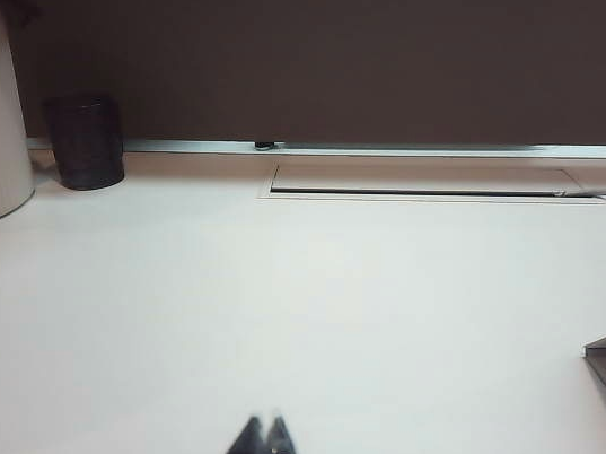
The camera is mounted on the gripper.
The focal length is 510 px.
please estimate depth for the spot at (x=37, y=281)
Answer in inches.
The camera is 17.0 in from the spot at (x=37, y=281).
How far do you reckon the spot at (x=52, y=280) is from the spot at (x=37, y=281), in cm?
~1.1 cm
